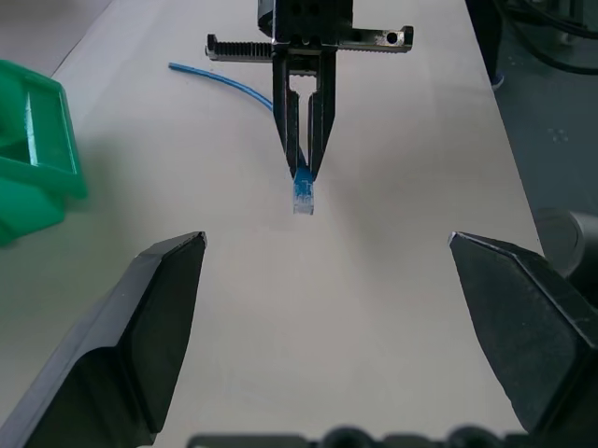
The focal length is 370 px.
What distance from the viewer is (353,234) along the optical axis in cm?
23.1

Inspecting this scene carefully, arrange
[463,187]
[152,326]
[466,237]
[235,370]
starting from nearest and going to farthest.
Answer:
[152,326], [466,237], [235,370], [463,187]

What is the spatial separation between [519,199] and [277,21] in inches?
7.47

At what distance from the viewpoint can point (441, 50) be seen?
1.113 feet

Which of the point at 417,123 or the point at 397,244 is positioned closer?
the point at 397,244

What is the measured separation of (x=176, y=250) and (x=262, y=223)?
15.4 cm

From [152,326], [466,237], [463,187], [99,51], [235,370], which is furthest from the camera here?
[99,51]

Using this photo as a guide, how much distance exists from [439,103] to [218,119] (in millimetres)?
179

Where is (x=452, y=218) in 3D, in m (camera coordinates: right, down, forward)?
(0.098, -0.004, 0.235)

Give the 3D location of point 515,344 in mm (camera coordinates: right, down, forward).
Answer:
(45, 25, 75)

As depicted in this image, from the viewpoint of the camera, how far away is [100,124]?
294 millimetres

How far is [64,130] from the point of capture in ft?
0.829

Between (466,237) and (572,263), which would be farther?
(572,263)

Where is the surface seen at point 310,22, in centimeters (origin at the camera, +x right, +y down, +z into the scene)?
(0.6, -10.3, 18.5)

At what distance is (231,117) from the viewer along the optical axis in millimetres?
295

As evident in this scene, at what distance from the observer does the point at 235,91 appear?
1.022 ft

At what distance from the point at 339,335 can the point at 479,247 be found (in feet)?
0.399

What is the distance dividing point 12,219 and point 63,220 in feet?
0.089

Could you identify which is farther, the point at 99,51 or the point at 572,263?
the point at 99,51

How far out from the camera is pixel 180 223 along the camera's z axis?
23.9 centimetres

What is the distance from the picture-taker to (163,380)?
73 millimetres

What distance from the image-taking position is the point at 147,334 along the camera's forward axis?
67mm

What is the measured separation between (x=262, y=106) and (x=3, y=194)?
0.184 metres
